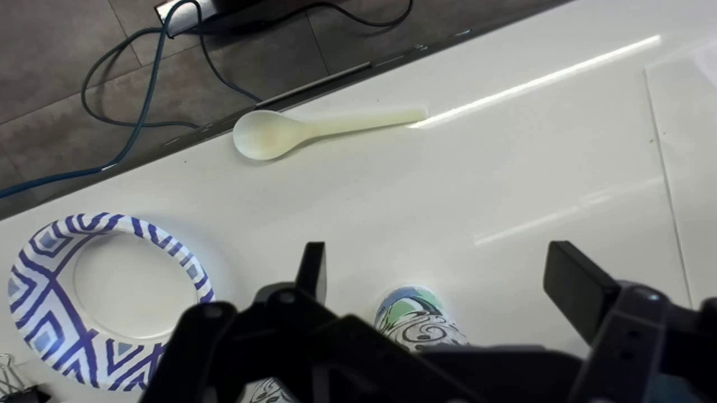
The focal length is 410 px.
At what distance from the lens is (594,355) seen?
0.084 m

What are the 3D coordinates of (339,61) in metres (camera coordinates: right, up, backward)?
(-0.063, 0.401, -1.155)

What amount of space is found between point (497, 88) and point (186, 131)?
3.543 ft

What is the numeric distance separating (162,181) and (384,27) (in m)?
0.964

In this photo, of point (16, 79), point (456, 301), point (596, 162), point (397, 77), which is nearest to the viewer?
point (397, 77)

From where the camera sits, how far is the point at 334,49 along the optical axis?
114.6 centimetres

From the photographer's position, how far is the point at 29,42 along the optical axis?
1.103 metres

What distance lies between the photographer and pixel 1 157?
1195mm

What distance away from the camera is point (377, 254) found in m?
0.348

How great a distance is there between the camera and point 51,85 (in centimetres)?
113.8

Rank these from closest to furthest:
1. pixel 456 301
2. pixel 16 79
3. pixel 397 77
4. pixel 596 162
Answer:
1. pixel 397 77
2. pixel 596 162
3. pixel 456 301
4. pixel 16 79

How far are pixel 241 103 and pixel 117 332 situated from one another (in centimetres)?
92.5

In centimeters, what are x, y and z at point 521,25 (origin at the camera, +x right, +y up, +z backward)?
(11.7, 13.1, -30.1)

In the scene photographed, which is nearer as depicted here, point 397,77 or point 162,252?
point 397,77

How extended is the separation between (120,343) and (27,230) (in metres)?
0.119

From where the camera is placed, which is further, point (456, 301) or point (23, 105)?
point (23, 105)

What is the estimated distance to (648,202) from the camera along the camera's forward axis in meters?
0.340

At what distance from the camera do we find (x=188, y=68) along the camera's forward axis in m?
1.139

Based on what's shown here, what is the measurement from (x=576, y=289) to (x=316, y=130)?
0.713 ft

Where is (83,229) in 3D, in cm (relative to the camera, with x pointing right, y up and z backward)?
(-20.0, -1.8, -29.5)

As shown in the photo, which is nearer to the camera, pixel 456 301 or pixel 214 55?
pixel 456 301

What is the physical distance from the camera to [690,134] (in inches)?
12.73

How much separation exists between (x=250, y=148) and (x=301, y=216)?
0.224ft
